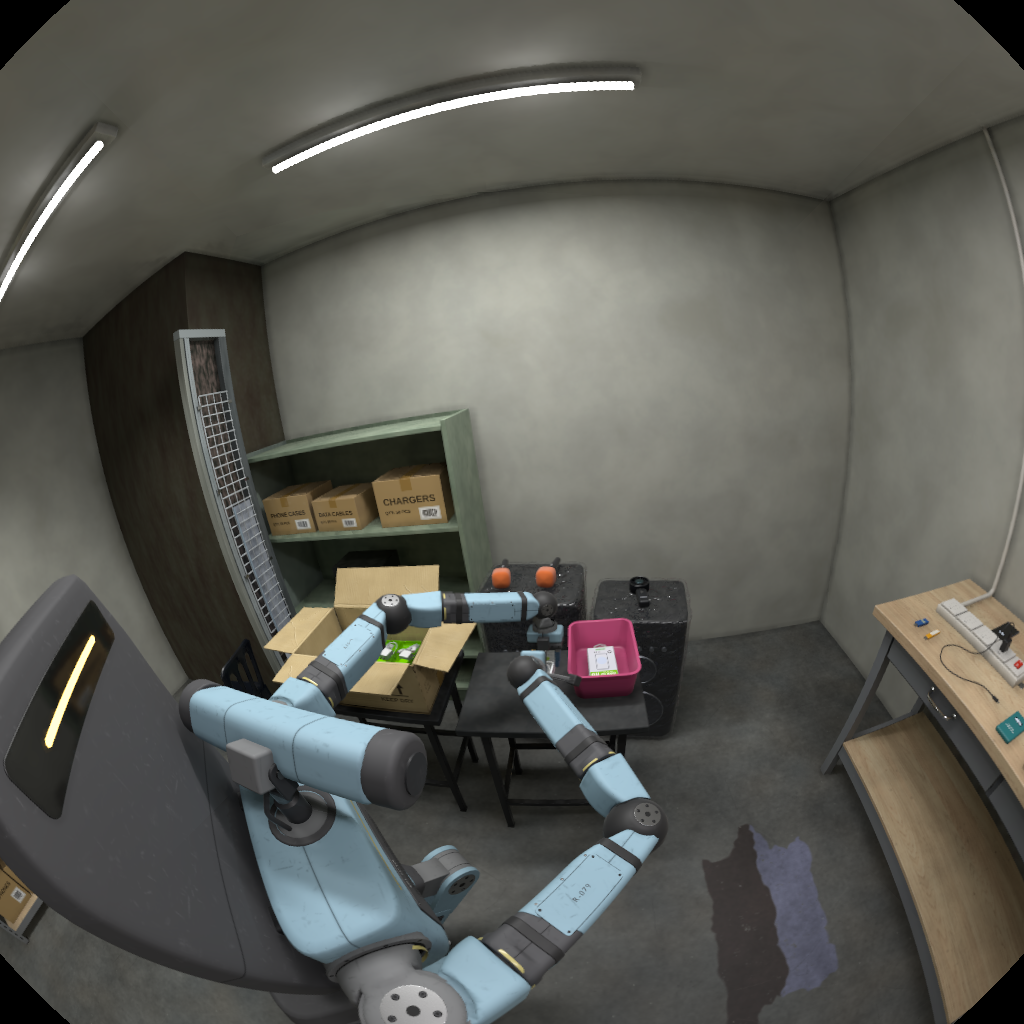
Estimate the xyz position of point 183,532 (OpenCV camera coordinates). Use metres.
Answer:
(-1.814, 0.113, 1.739)

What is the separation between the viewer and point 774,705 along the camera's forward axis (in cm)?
163.2

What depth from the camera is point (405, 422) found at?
195.5 cm

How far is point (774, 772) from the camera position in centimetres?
127.5

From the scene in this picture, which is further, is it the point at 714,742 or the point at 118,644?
the point at 714,742

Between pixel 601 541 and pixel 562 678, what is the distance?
135.6 centimetres

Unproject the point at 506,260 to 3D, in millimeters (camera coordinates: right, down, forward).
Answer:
(-26, -1199, 1690)

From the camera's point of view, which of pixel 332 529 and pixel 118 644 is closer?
pixel 118 644

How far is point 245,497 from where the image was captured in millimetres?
1693

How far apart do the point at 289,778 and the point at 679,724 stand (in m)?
1.891

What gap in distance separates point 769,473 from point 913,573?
37.67 inches

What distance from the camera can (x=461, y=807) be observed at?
55.08 inches

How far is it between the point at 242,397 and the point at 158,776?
203.1 cm

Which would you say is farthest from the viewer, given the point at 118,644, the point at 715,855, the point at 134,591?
the point at 134,591

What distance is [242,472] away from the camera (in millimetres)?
1648

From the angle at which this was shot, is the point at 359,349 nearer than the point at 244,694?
No

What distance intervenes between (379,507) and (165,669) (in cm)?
228.3

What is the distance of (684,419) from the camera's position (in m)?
1.851

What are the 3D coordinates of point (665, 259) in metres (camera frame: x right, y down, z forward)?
(0.732, -1.204, 1.590)

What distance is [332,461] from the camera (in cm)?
212.2

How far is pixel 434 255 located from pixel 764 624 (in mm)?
2848

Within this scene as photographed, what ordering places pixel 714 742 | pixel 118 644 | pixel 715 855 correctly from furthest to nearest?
pixel 714 742 > pixel 715 855 > pixel 118 644

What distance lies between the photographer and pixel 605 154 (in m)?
1.220
